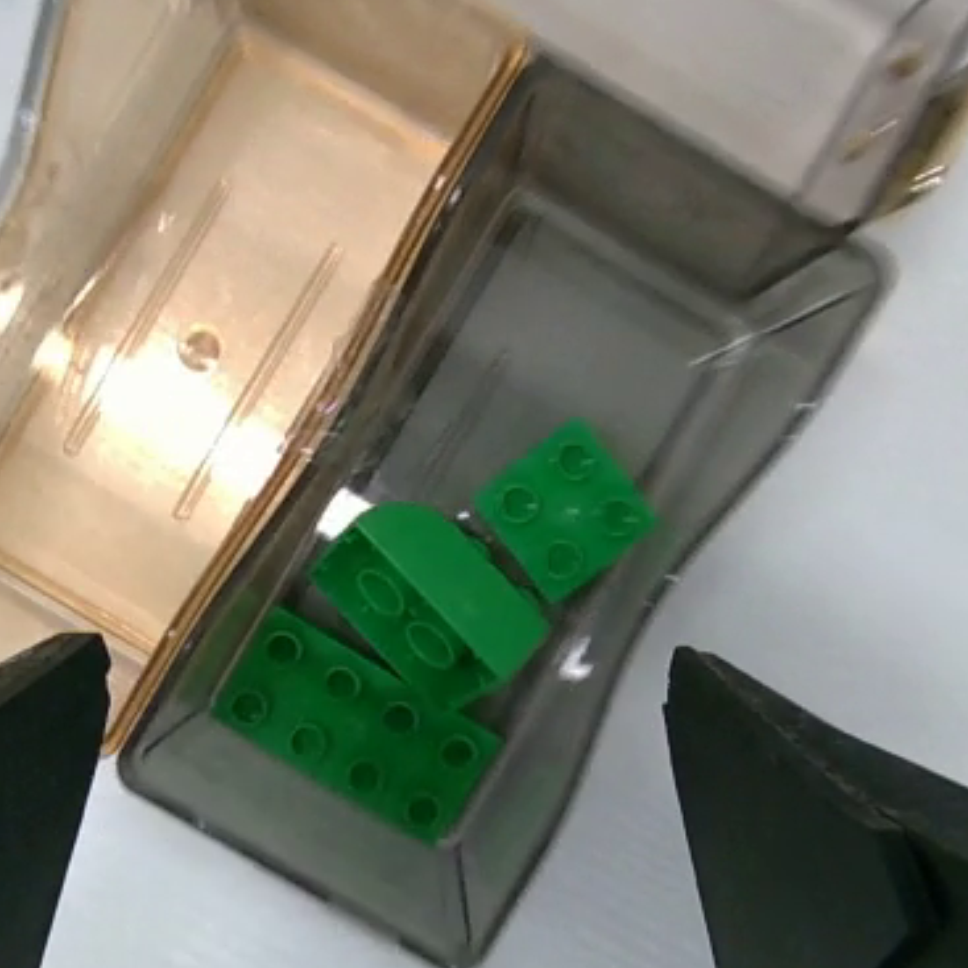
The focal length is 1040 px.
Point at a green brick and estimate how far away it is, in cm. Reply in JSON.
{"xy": [565, 505], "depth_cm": 23.6}
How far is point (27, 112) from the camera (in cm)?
20.5
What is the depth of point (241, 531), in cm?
20.7
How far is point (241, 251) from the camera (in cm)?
25.6
